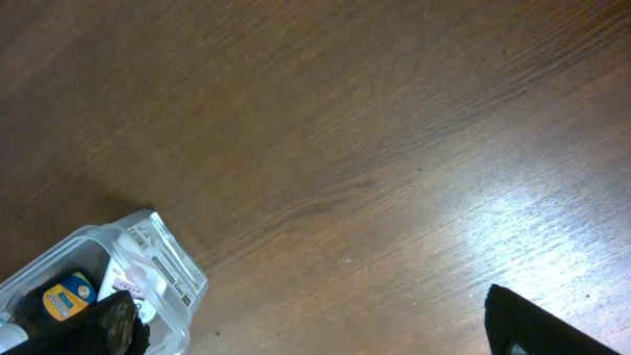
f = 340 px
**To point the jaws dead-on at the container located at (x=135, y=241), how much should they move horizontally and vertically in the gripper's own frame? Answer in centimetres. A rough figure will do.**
left 15, then down 10

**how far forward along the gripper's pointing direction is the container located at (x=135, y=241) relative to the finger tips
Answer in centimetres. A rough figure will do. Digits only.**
18

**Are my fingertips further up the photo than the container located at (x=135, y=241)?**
no

